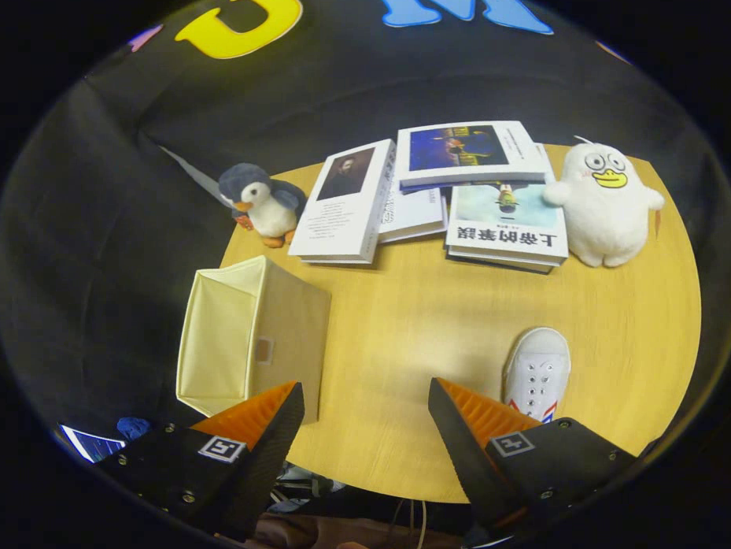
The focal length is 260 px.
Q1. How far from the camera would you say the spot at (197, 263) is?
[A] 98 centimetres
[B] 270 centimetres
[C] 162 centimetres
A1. [A]

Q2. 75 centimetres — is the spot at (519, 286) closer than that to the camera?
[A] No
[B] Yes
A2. [B]

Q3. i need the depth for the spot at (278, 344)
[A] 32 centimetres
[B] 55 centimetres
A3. [A]

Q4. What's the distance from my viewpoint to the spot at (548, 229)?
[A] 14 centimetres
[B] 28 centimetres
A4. [B]

